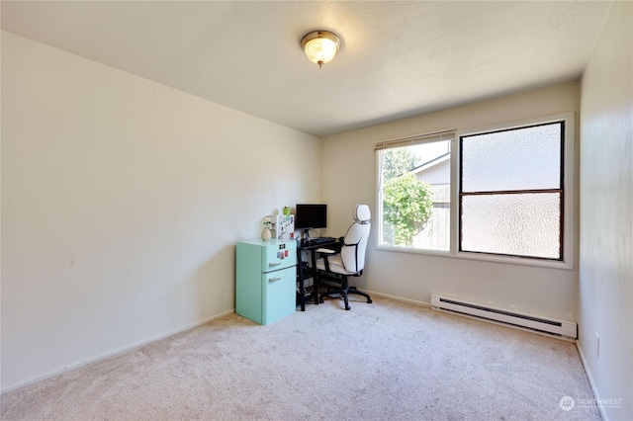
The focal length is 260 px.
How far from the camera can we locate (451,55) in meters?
1.98

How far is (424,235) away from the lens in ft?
11.0

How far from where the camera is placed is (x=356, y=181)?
3920 mm

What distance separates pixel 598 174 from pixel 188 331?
359 centimetres

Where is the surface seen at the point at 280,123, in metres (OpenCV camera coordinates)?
(-0.50, -1.21, 3.59)

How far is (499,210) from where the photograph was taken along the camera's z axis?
2.81m

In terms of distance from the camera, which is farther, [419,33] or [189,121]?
[189,121]

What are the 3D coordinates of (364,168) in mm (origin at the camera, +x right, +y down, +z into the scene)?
(712, -624, 3836)

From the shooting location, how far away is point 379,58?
2.02 meters

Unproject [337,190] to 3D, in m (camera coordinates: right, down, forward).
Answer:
(0.34, -0.32, 4.14)

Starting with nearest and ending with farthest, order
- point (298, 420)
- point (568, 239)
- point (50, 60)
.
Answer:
point (298, 420) < point (50, 60) < point (568, 239)

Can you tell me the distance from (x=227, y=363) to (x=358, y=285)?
227 centimetres

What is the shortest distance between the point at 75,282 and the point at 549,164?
14.2ft

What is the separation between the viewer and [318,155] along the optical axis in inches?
171

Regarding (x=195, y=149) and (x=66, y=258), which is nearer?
(x=66, y=258)

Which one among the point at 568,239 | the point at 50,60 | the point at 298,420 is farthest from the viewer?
the point at 568,239

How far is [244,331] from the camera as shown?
2611mm

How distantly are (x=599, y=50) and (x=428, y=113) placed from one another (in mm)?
1574

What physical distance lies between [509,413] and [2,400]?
318 centimetres

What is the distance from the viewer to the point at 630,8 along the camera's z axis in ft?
4.02

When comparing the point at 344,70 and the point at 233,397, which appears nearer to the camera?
the point at 233,397

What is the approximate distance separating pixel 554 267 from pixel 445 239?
100cm

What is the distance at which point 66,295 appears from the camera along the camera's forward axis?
1.97m
